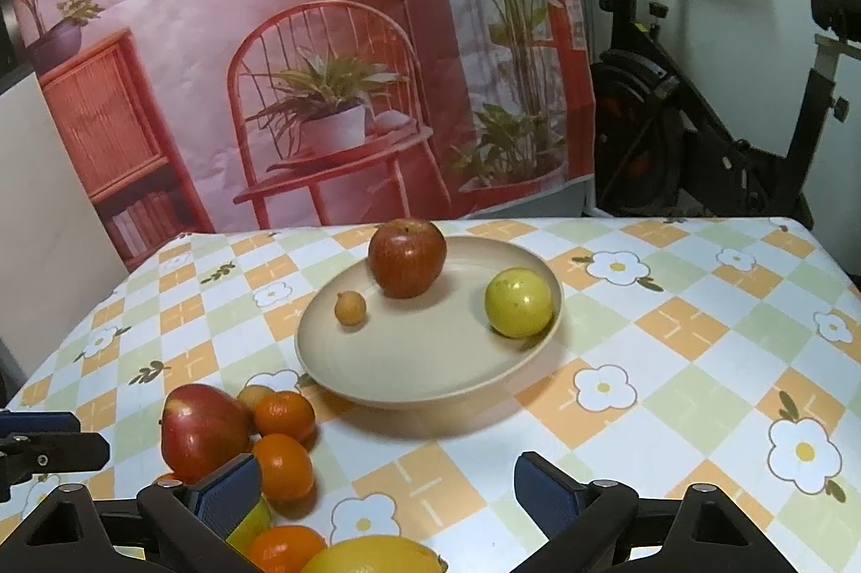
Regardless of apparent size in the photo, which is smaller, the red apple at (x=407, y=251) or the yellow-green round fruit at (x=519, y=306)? The yellow-green round fruit.
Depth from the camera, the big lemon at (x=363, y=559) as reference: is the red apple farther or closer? Farther.
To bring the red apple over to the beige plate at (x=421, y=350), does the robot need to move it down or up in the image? Down.
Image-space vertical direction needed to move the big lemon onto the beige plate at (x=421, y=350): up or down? Up.
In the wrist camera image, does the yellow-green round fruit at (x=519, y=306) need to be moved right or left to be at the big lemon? Left.
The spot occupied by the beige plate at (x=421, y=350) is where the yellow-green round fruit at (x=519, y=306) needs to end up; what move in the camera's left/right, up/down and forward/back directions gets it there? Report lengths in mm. 61 mm to the left, then 28 mm down, then 37 mm forward.
